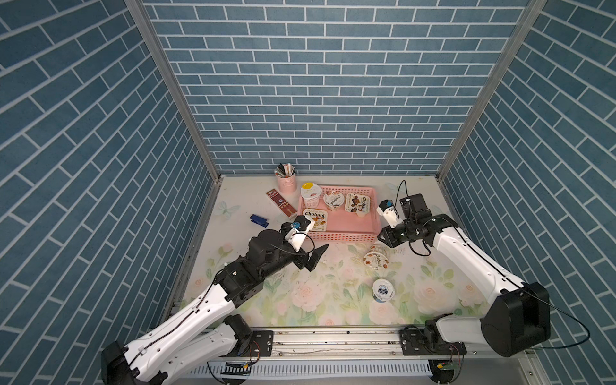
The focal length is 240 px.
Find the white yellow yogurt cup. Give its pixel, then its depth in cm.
(311, 192), 102.6 cm
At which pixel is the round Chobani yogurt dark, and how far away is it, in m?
(333, 200), 1.059 m
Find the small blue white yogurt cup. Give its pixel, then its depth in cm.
(383, 290), 81.0 cm
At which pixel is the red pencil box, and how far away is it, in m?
(284, 205), 1.093 m
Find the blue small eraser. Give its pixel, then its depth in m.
(260, 220), 1.033 m
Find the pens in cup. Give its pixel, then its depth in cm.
(282, 170), 111.4 cm
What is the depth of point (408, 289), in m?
0.871
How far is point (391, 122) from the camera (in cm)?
103.2
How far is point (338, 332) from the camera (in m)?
0.783
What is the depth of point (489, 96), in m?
0.919
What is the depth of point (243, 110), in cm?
98.5
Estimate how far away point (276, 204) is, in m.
1.103
